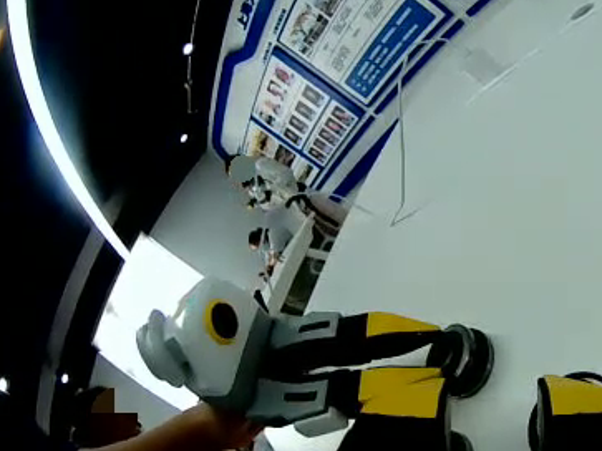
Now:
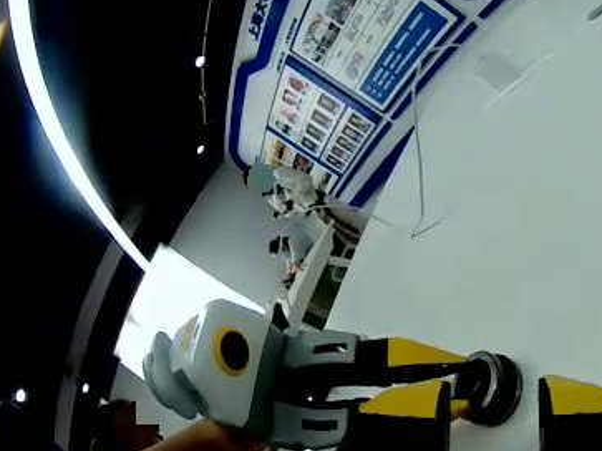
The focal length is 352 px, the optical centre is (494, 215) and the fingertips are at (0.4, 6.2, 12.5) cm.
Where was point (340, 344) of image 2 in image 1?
[324, 322]
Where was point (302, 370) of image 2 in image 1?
[287, 349]
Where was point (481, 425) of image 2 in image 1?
[455, 396]
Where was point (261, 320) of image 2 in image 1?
[248, 297]
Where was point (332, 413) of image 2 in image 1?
[313, 385]
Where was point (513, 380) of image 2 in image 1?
[485, 353]
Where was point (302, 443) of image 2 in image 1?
[283, 416]
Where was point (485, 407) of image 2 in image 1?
[457, 377]
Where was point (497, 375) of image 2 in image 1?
[470, 347]
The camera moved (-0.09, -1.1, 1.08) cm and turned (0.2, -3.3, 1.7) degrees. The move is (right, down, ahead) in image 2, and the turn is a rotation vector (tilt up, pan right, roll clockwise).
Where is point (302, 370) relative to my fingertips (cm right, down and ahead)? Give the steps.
In image 1: (287, 349)
Lens distortion: too large to triangulate
Depth by eye ≈ 18.5 cm
Right of the camera ≈ -12.3 cm
Down from the camera ≈ 9.9 cm
From the fingertips = (right, down, depth) - fingertips = (-12.3, 9.9, 18.5) - (0.4, 6.2, 12.5) = (-12.7, 3.7, 6.0) cm
Would closing now pinch that exact spot? no
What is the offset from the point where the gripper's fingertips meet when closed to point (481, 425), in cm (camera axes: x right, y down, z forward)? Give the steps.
In image 1: (455, 396)
Lens distortion: too large to triangulate
Depth by eye ≈ 16.5 cm
Right of the camera ≈ -0.7 cm
Down from the camera ≈ 11.3 cm
From the fingertips = (right, down, depth) - fingertips = (-0.7, 11.3, 16.5) - (0.4, 6.2, 12.5) = (-1.1, 5.1, 4.0) cm
Would closing now pinch that exact spot? no
